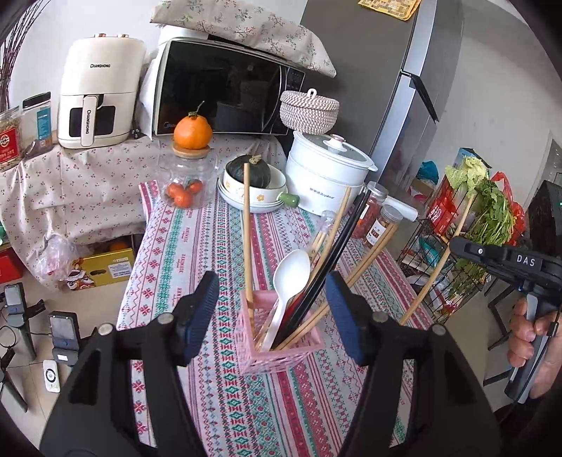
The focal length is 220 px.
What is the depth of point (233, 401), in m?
0.189
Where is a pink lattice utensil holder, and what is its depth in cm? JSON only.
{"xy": [281, 364], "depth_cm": 21.0}
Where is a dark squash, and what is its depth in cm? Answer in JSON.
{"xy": [260, 173], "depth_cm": 47.4}
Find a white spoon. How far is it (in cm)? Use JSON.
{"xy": [291, 275], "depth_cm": 21.4}
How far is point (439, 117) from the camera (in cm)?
91.4
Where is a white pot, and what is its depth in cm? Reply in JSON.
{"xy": [322, 164], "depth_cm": 48.2}
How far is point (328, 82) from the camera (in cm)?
72.0
